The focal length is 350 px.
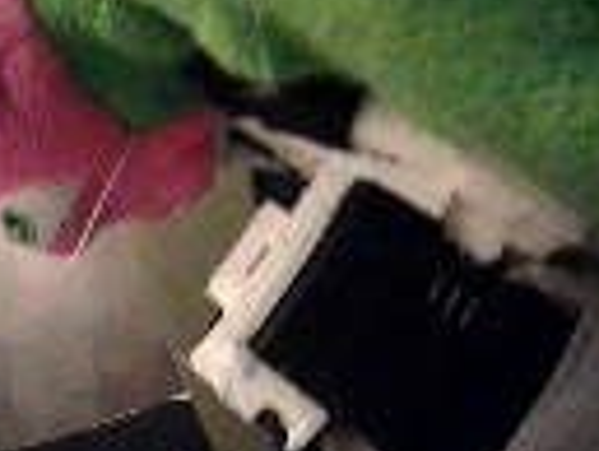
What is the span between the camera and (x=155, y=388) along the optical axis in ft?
2.796

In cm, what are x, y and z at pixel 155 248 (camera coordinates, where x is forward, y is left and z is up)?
(41.4, 17.6, -3.1)

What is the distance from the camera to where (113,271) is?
94.8 centimetres

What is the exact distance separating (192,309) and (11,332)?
1.041 m

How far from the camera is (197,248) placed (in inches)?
15.96

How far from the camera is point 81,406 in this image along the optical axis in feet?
2.757

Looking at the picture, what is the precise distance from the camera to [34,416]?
83.0cm

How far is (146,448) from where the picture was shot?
45.5 cm

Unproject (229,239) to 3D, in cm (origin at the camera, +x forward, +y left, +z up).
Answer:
(40.4, 7.8, -1.6)

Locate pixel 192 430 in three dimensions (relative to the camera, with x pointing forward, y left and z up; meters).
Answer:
(0.460, 0.135, -0.303)

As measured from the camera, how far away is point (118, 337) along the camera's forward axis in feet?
2.934

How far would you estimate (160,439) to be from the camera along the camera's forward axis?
18.04 inches

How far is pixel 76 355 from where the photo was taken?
0.884 m
